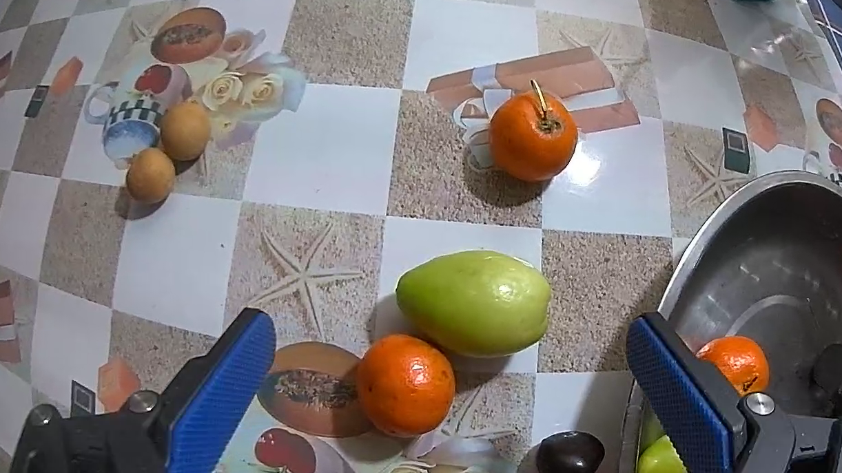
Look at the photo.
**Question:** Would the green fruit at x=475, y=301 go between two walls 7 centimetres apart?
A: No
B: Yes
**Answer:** B

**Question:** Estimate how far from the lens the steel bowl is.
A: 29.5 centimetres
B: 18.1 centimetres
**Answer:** B

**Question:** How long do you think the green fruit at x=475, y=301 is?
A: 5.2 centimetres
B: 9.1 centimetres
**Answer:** A

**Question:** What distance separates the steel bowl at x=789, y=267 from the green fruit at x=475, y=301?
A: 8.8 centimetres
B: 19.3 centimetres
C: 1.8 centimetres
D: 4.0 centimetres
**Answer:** B

